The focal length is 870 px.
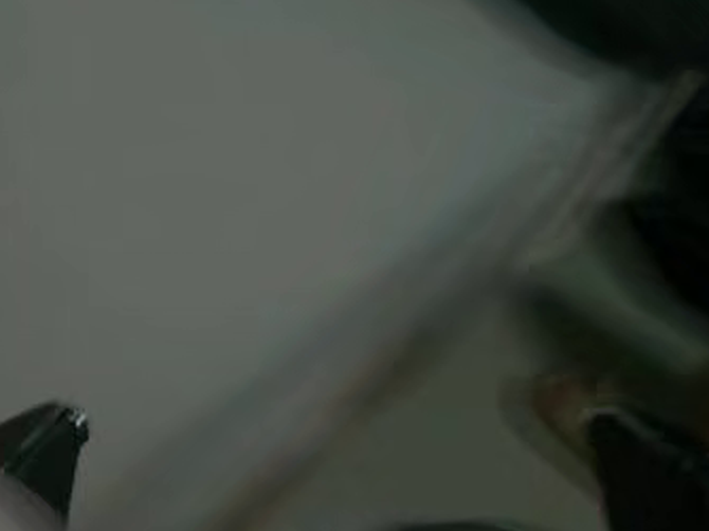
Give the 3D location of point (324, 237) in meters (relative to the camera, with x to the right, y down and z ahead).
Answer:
(-0.009, -0.007, 0.253)

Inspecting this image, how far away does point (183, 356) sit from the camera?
21.2 cm

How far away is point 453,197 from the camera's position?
0.304 meters

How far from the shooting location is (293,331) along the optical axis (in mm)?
236

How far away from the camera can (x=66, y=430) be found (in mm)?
103

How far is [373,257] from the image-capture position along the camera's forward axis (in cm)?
26.5

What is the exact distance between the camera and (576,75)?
0.397m

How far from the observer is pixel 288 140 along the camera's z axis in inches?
10.27

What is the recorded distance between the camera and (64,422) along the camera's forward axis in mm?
102

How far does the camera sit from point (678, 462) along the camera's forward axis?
0.091 m
